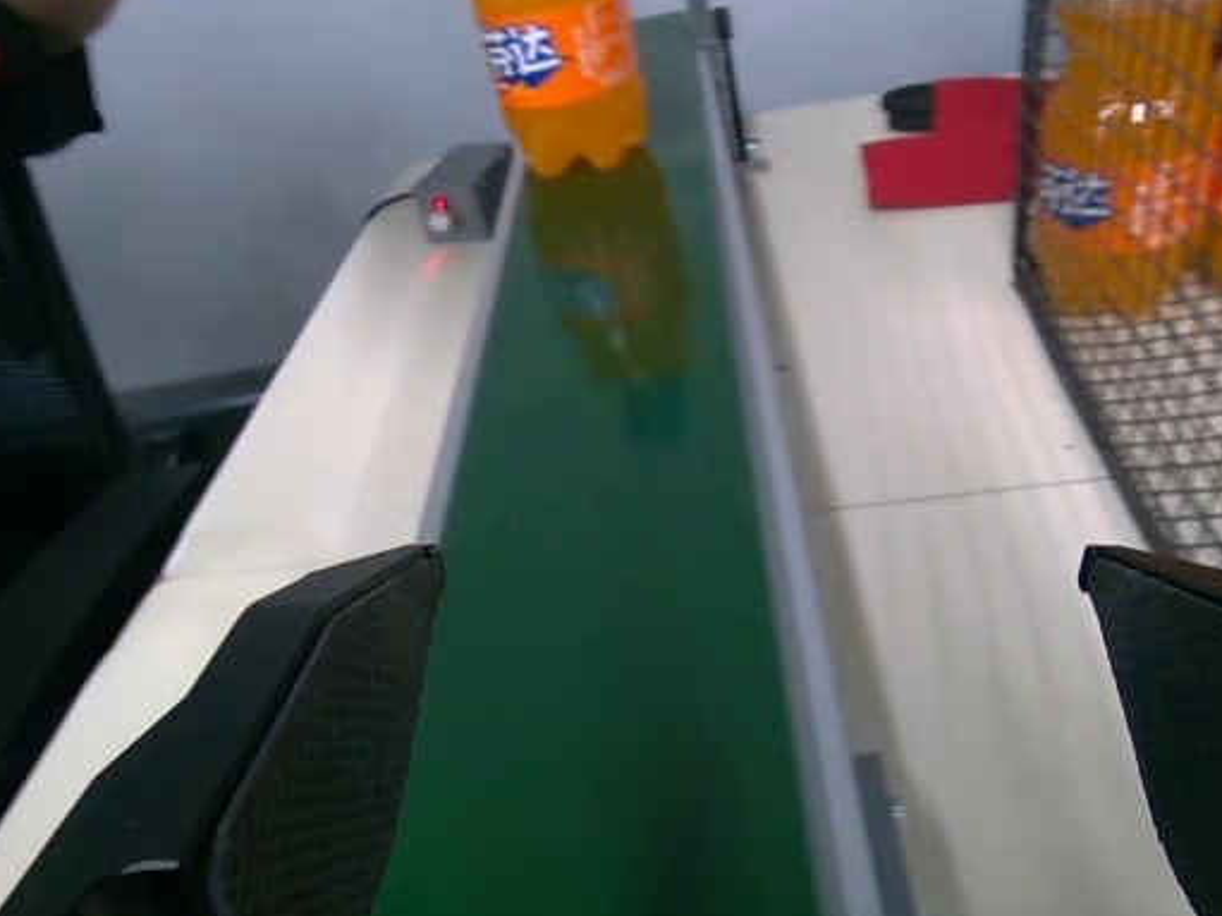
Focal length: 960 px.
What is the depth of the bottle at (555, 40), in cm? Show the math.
Physical span ≈ 5.9 cm
Edges: (489, 54), (630, 26)
Span in pixels = √((630 − 489)² + (54 − 26)²) = 144 px
Depth = focal length × physical span ÷ span in pixels = 960 × 5.9 ÷ 144 = 39.3 cm
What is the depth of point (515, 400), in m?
0.272
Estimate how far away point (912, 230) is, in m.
0.461
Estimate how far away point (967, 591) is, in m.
0.284
